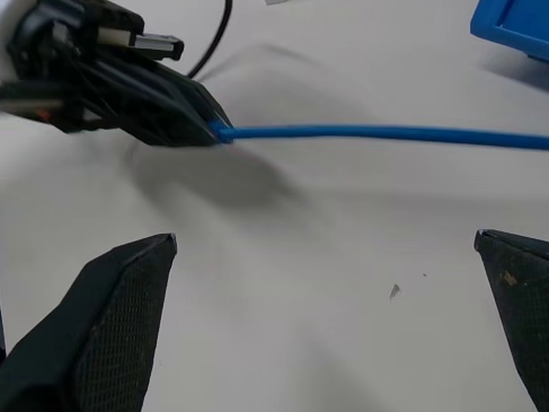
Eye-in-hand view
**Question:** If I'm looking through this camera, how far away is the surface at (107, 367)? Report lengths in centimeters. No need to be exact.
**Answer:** about 6 cm

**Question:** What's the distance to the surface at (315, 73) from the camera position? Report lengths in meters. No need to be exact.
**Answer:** about 0.29 m

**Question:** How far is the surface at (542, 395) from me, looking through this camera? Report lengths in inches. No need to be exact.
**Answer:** about 3 in

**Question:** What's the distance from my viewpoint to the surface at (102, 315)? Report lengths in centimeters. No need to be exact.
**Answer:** about 7 cm

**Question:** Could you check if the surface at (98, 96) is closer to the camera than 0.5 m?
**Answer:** yes

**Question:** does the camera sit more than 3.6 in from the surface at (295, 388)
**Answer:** yes

